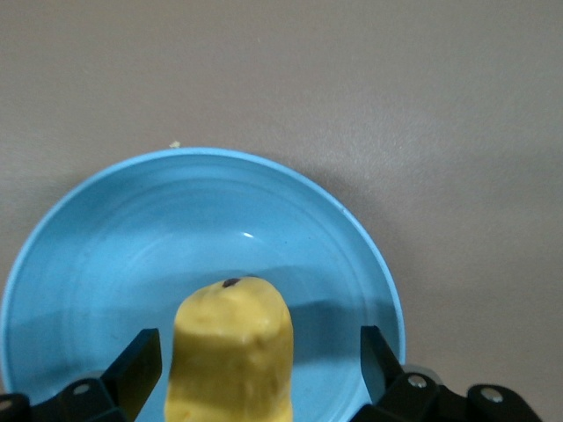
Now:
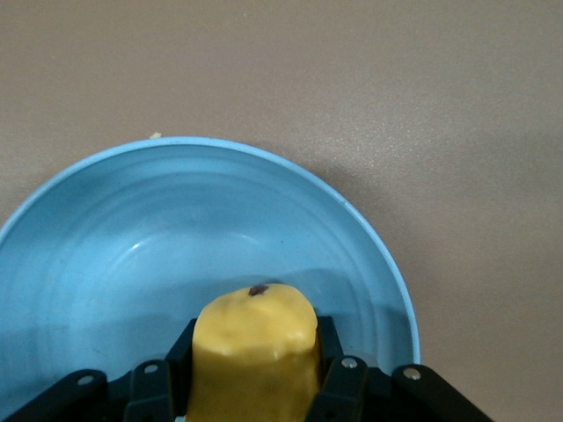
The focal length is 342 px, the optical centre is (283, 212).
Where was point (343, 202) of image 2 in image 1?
[341, 209]
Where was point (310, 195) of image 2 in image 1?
[313, 202]
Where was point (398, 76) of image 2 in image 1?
[392, 98]
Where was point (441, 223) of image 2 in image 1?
[427, 230]
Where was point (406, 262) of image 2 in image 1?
[396, 263]
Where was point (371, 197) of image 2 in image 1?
[366, 205]
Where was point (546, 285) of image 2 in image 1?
[518, 287]
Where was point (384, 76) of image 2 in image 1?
[381, 98]
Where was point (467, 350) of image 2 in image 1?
[447, 343]
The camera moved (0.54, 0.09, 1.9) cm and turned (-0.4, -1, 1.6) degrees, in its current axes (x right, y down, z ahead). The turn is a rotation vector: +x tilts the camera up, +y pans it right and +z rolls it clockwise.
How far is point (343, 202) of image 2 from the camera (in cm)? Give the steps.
In image 1: (341, 209)
Lens distortion: small
With the camera's turn undone = (341, 209) rotated by (0.4, 1, -1.6) degrees = (347, 205)
Parallax in x = 347 - 343 = 4 px, too small to triangulate
Depth by eye ≈ 13.6 cm
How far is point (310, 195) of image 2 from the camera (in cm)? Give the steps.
In image 1: (313, 202)
Lens distortion: small
With the camera's turn undone = (313, 202) rotated by (0.4, 1, -1.6) degrees = (319, 199)
Parallax in x = 319 - 310 = 9 px, too small to triangulate
Depth by eye ≈ 14.5 cm
